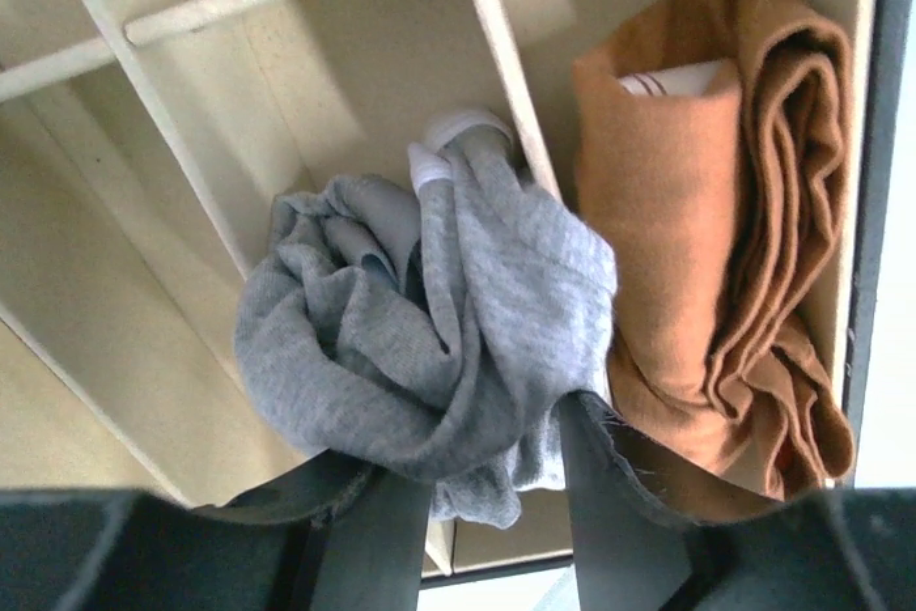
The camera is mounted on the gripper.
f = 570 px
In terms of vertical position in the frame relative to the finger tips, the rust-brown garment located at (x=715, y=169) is further up.
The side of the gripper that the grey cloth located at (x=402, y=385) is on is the left.
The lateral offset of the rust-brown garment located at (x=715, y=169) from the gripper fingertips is 3.8 cm right.
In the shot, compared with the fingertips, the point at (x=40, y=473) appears lower.
